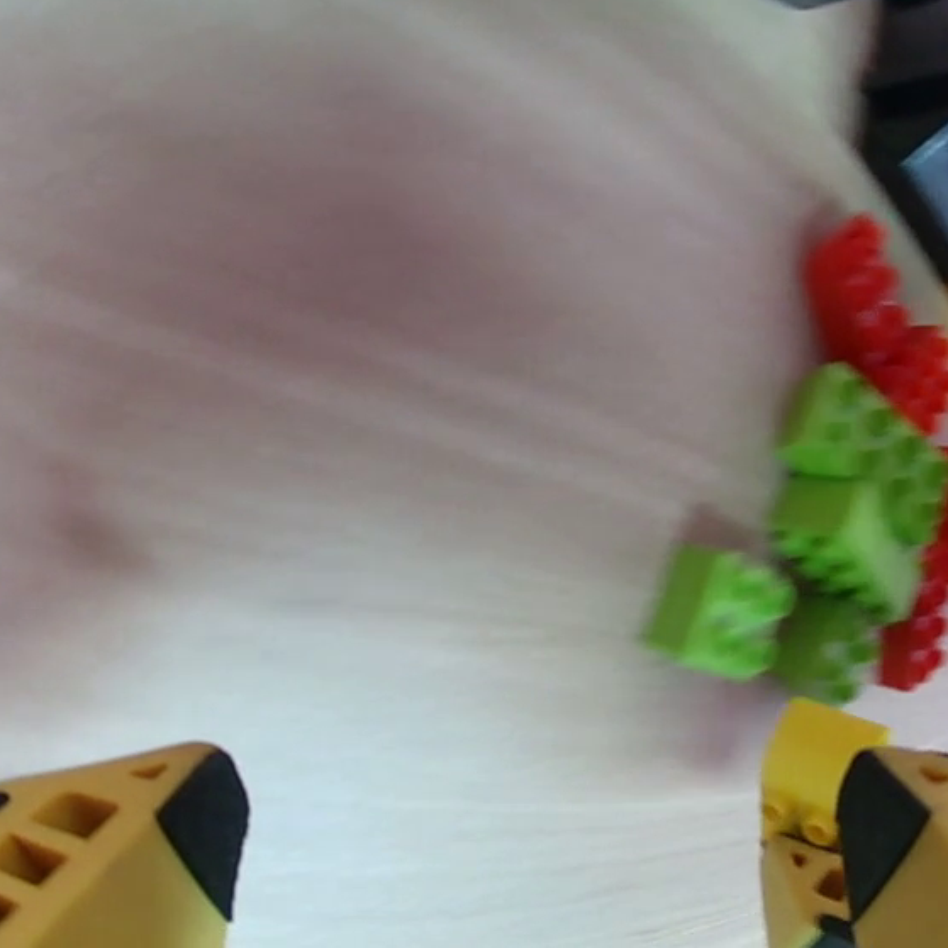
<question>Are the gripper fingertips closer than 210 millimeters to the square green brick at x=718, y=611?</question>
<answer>Yes.</answer>
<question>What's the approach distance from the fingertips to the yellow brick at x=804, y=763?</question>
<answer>Approximately 50 millimeters.</answer>
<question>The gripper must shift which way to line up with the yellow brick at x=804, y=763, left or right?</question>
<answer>Right.</answer>
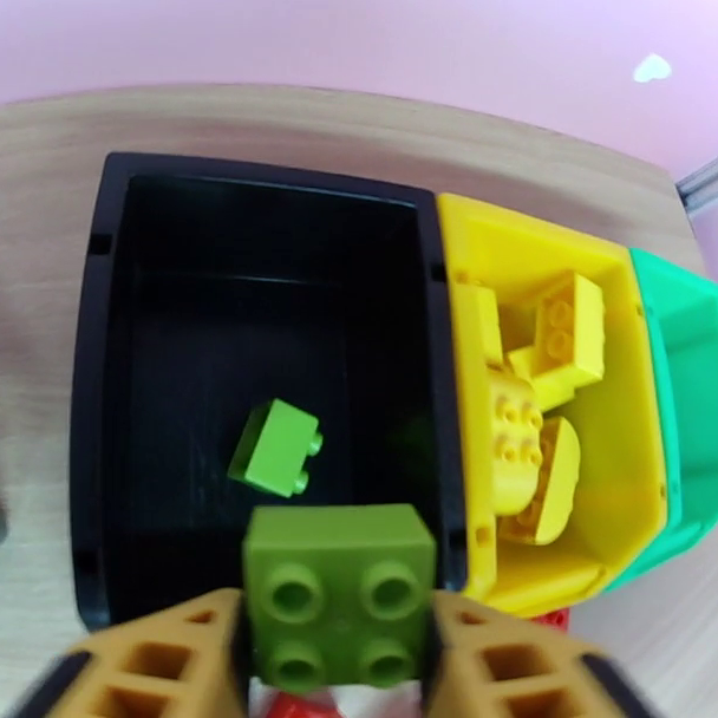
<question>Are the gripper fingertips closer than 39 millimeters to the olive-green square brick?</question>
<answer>Yes.</answer>
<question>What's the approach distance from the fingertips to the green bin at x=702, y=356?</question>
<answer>Approximately 179 millimeters.</answer>
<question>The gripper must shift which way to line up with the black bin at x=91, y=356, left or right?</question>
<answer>Left.</answer>
